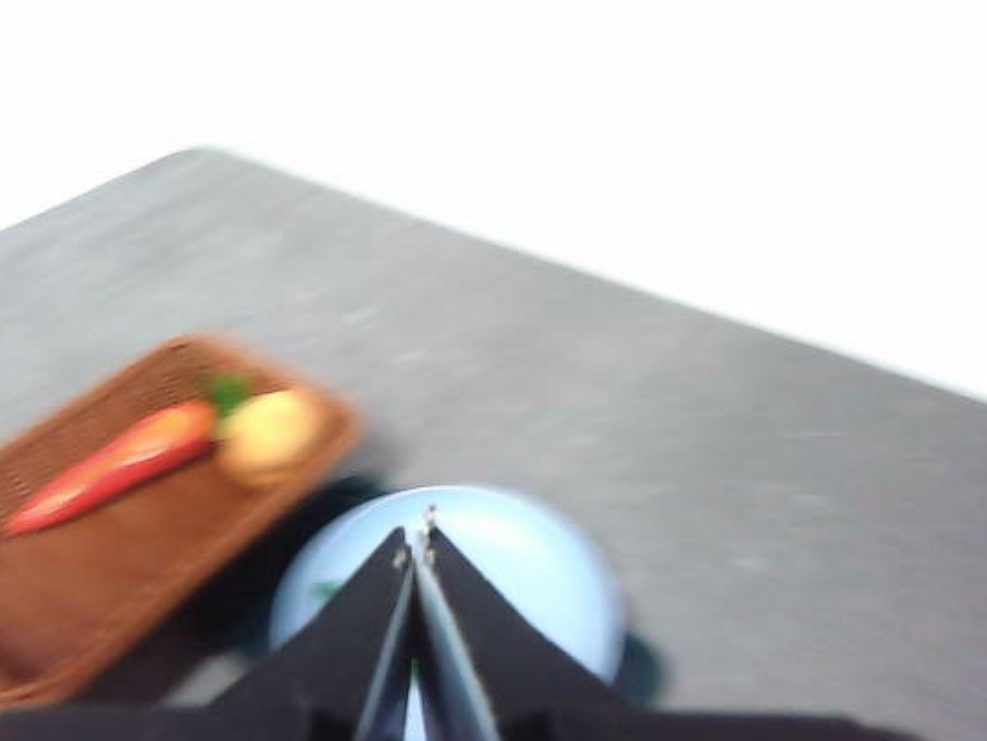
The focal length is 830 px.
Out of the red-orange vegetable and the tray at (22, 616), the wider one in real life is the tray.
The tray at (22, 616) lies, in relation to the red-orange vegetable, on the left side of it in the image.
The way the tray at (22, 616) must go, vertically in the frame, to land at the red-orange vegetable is up.
